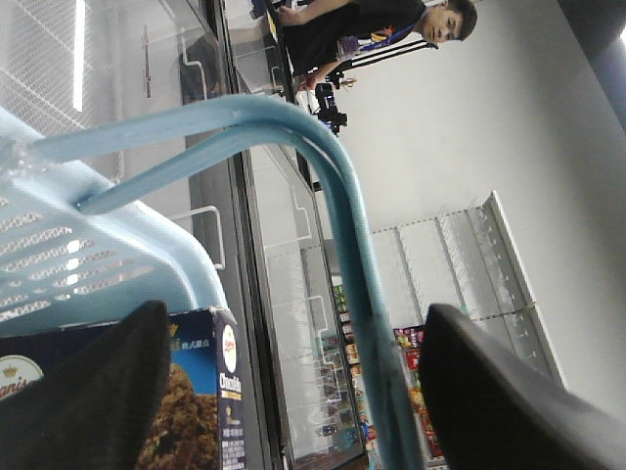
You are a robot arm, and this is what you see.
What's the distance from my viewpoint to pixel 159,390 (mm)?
101 mm from the camera.

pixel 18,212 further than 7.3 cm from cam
yes

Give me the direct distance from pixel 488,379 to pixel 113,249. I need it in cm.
I get 18.2 cm.

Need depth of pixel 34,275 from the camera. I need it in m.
That's 0.224 m.

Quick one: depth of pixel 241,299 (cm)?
81.8 cm.

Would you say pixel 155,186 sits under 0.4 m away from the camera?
yes

